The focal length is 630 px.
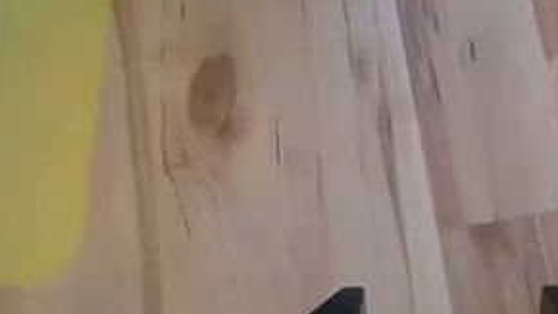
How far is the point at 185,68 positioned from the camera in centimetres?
22.5

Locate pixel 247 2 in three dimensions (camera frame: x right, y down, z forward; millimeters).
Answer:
(-10, -53, 226)

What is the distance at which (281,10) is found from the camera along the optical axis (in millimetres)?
222

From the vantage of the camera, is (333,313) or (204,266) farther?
(204,266)

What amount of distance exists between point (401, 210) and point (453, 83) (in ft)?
0.147

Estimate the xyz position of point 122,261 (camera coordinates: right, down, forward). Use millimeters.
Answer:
(-49, 33, 209)

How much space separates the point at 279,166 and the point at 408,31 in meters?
0.062

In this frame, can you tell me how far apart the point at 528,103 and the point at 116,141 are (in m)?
0.136

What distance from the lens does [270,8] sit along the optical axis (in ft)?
0.733

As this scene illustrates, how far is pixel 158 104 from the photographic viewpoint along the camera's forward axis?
0.732ft

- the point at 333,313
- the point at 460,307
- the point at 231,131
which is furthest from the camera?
the point at 231,131

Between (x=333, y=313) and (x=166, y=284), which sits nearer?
(x=333, y=313)

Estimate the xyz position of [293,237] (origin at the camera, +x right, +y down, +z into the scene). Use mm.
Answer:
(5, 25, 196)

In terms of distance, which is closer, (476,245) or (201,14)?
(476,245)

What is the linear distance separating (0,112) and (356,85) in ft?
0.336

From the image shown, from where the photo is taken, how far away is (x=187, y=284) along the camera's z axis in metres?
0.201

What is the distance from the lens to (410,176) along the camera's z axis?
0.192 metres

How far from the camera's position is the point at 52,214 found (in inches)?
8.15

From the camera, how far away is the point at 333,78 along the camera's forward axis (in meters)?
0.209

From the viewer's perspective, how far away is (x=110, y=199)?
217mm

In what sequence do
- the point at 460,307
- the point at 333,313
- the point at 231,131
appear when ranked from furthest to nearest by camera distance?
the point at 231,131 > the point at 460,307 > the point at 333,313

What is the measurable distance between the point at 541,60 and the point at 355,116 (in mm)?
63

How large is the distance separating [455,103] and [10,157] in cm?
13.1
